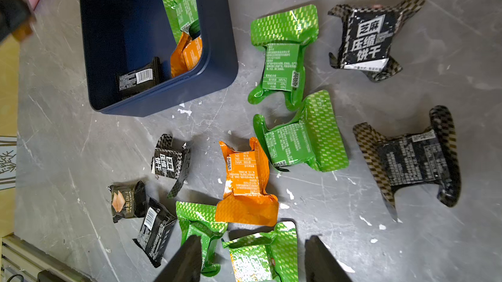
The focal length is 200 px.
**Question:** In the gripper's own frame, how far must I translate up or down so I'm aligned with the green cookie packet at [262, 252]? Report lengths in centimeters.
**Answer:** 10.0 cm down

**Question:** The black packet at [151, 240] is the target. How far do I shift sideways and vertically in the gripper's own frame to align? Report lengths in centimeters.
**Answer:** 12.8 cm left, 14.7 cm down

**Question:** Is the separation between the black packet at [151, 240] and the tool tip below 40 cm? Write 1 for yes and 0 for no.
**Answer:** 1

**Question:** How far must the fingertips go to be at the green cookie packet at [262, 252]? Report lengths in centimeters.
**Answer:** 12.0 cm

